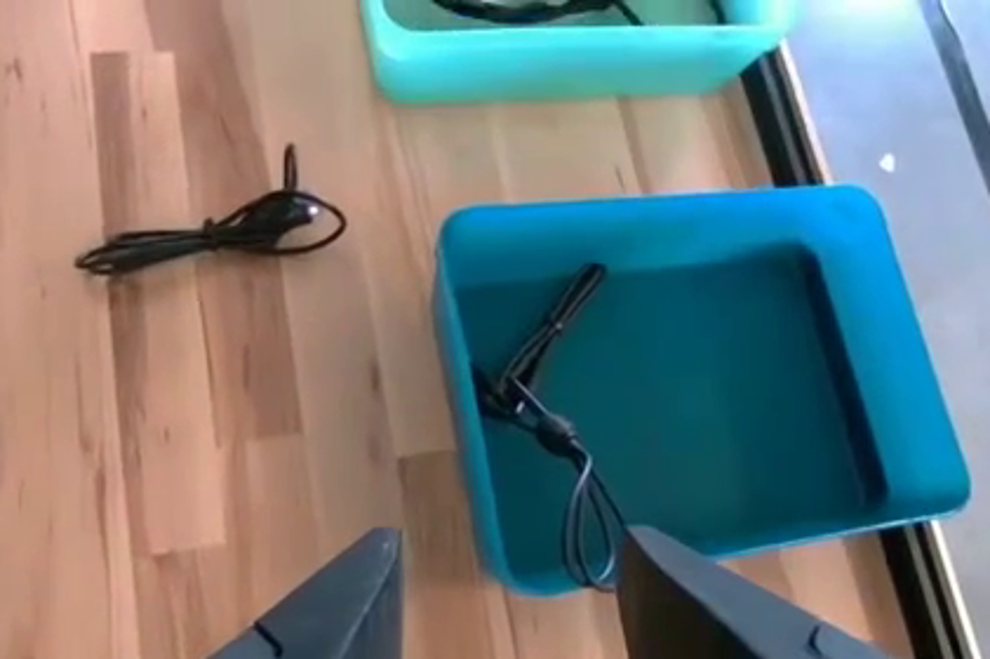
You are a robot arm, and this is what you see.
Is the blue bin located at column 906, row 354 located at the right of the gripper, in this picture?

yep

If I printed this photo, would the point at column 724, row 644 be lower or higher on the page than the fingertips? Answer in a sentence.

In the photo, the point at column 724, row 644 appears lower than the fingertips.

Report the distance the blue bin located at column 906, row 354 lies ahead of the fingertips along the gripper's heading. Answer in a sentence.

Looking down the gripper's axis, the fingertips are behind the blue bin located at column 906, row 354 by 308 millimetres.

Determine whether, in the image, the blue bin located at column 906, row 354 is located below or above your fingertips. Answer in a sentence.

In the image, the blue bin located at column 906, row 354 is above the fingertips.

